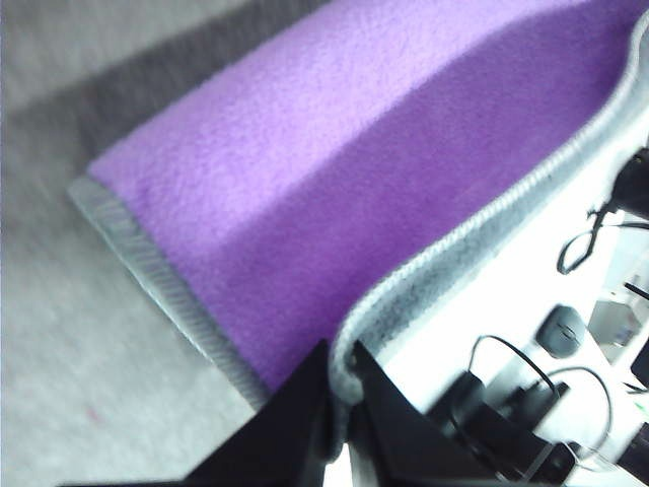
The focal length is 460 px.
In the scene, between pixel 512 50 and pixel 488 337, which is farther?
pixel 488 337

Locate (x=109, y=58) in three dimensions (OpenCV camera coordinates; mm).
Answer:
(-54, -44, 110)

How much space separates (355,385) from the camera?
0.098m

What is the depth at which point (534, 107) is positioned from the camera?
0.619 feet

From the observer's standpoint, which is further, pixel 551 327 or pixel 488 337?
pixel 551 327

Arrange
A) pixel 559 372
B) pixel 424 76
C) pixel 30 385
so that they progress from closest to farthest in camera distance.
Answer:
pixel 30 385
pixel 424 76
pixel 559 372

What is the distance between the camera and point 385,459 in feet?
0.236

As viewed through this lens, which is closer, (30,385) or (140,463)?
(30,385)

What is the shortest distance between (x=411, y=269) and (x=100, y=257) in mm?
88

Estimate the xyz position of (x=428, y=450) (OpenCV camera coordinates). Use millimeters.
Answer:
(15, 34, 75)

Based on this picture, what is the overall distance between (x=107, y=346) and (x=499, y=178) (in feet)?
0.493

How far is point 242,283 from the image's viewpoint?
0.459ft

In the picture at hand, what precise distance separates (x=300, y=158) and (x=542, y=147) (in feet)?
0.327

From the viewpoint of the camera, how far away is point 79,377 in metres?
0.147

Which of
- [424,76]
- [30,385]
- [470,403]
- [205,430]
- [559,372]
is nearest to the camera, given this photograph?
[30,385]

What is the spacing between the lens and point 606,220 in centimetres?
49.7

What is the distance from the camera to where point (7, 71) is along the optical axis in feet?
0.323

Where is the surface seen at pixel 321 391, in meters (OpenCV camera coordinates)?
(-0.003, 0.031, 0.095)

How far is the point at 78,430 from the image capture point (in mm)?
156

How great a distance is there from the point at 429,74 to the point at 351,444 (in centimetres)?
13.3

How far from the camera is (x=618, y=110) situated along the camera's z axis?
19.0 centimetres

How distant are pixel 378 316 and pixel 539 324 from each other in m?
0.462

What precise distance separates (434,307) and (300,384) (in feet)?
0.191
